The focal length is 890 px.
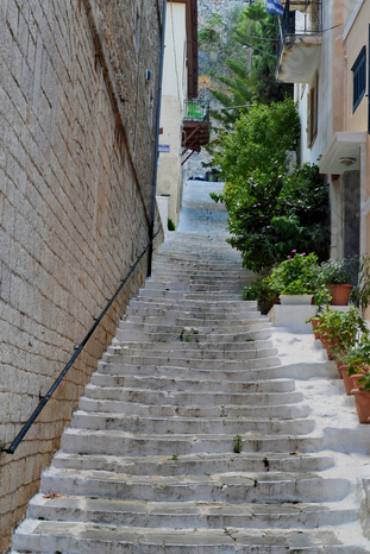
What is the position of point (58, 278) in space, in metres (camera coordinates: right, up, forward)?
(-1.00, -0.01, 7.23)

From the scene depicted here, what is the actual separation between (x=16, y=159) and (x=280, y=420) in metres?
3.88

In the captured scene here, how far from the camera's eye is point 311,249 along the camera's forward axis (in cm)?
1391

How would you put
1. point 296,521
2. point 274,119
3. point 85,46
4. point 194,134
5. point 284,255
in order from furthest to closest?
1. point 194,134
2. point 274,119
3. point 284,255
4. point 85,46
5. point 296,521

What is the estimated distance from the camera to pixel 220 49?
39853 millimetres

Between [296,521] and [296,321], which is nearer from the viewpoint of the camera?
[296,521]

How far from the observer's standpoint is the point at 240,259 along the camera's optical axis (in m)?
16.7

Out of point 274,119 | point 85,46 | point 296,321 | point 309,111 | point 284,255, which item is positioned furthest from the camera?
point 274,119

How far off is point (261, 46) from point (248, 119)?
6.79 meters

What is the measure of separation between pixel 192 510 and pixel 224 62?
32.7 meters

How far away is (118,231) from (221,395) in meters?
3.10

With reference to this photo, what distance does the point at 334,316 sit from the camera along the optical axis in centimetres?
905

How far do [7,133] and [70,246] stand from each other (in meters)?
2.58

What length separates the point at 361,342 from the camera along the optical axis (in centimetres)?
818

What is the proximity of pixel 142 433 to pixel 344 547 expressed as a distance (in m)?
2.68

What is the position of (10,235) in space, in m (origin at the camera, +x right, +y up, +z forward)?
(-1.05, 0.25, 5.43)

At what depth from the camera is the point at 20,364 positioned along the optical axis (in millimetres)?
5949

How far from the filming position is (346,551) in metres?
5.91

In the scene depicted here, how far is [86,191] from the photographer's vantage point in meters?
8.36

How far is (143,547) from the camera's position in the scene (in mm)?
6021

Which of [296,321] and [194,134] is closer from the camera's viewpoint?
[296,321]

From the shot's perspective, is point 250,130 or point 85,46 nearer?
point 85,46

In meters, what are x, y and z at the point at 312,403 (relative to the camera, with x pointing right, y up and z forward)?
(1.20, -1.19, 8.47)
